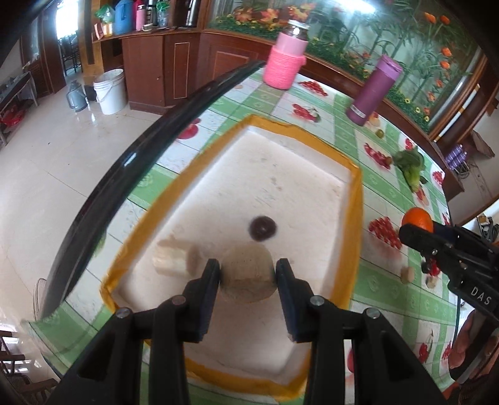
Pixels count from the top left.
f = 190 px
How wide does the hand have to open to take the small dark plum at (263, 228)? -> 2.9 cm
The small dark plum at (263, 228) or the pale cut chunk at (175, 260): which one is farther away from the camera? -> the small dark plum
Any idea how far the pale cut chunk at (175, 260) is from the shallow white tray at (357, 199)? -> 21.8 cm
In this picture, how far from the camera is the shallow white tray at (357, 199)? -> 21.5 cm
